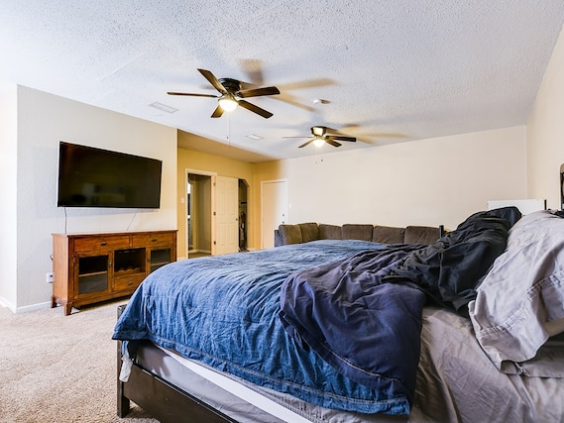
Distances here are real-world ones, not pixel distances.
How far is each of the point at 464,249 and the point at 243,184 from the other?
7.59 meters

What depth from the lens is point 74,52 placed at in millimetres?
2664

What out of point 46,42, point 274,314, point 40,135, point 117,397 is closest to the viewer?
point 274,314

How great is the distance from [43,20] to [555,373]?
11.5 feet

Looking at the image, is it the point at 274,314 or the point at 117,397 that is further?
the point at 117,397

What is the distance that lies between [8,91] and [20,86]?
13.4 inches

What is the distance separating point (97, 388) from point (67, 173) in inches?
103

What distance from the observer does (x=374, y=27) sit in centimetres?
217

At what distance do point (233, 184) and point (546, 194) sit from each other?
620 cm

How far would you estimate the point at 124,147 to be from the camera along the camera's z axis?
422 cm

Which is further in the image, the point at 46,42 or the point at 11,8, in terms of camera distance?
the point at 46,42

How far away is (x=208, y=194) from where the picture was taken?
786cm

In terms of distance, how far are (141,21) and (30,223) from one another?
9.03 feet

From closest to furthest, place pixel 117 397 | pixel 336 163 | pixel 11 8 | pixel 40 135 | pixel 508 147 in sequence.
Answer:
pixel 117 397 → pixel 11 8 → pixel 40 135 → pixel 508 147 → pixel 336 163

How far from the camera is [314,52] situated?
252 cm

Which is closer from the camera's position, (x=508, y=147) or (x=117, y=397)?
(x=117, y=397)

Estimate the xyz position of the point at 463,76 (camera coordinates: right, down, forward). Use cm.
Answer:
(188, -140, 287)

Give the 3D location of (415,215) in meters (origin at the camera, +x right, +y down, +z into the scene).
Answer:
(2.59, 0.08, 5.39)

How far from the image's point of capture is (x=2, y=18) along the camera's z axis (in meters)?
2.23

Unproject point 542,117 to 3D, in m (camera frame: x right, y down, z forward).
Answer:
(2.81, -1.01, 2.95)

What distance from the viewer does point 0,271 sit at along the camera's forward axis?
3.82m

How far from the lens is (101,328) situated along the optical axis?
292 centimetres

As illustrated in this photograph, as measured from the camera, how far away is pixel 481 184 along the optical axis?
4.73 meters
